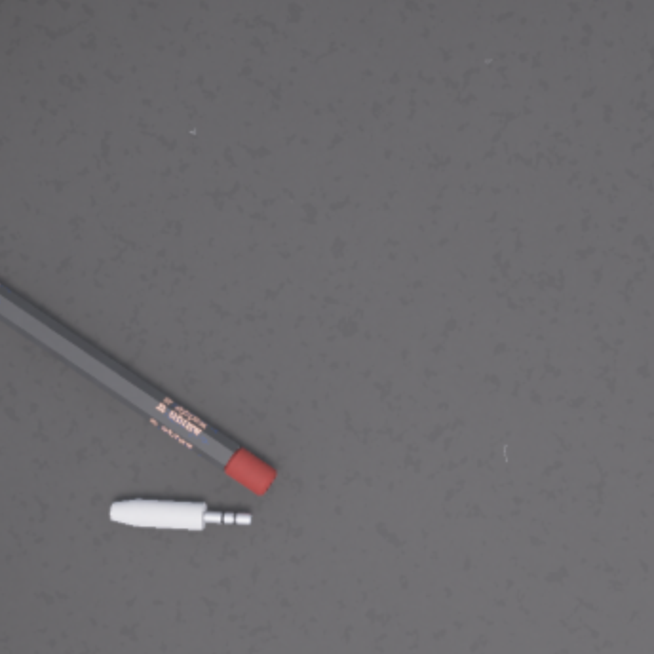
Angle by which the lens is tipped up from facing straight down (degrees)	6
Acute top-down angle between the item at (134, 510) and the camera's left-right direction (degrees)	4
